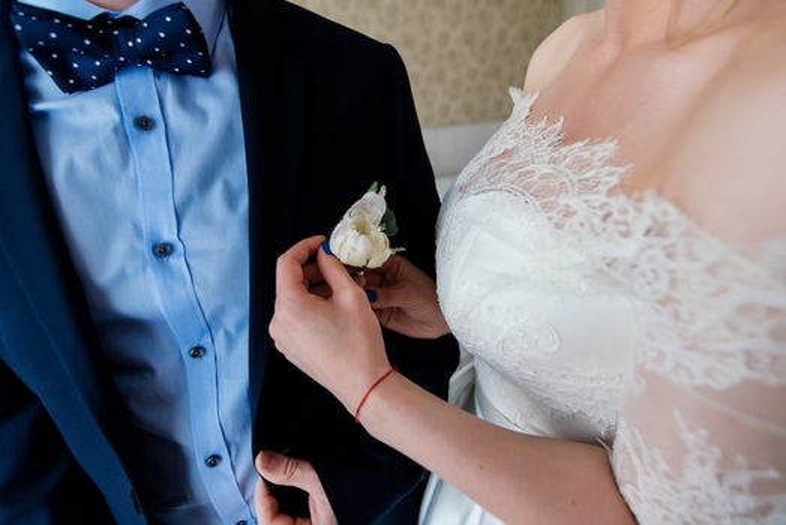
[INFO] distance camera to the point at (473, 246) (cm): 69.2
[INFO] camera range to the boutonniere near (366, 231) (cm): 63.5
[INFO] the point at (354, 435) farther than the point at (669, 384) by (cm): 28.6
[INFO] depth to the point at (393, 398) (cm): 61.8
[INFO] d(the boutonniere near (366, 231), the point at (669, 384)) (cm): 28.0
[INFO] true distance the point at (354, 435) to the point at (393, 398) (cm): 20.8
